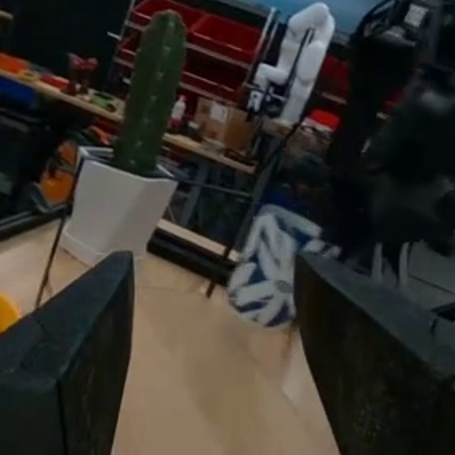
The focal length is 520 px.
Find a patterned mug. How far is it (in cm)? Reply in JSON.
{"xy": [268, 273], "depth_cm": 52.2}
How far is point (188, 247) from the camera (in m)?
0.884
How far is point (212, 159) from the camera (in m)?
3.029
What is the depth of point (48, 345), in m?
0.066
